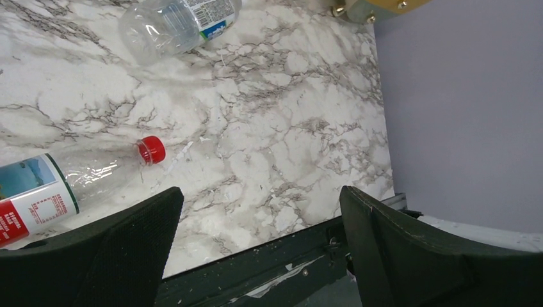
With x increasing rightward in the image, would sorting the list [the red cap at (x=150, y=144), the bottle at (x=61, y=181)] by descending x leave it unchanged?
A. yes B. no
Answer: A
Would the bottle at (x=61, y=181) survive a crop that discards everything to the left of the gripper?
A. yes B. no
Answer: B
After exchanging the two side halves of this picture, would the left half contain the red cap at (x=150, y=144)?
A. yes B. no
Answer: B
